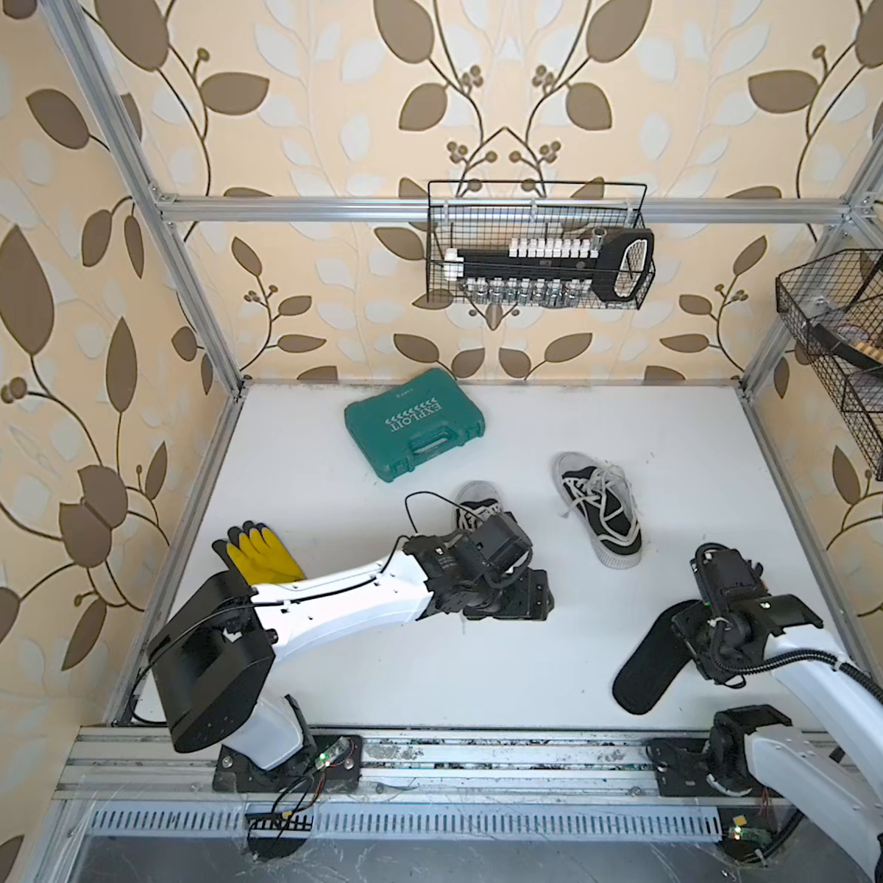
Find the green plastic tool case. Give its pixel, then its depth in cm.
(407, 424), 108.9 cm
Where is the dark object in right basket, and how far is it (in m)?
(819, 337), 0.783 m
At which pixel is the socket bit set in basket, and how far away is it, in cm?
(616, 263), 85.3 cm
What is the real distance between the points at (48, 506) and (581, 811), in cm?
81.8
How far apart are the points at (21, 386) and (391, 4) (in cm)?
69.7
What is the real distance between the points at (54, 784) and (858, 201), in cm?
150.5
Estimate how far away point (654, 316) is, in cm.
113.4
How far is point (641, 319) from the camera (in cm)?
113.8
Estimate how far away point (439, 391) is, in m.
1.155
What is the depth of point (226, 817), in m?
0.720
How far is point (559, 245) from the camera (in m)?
0.828
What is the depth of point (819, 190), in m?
0.924
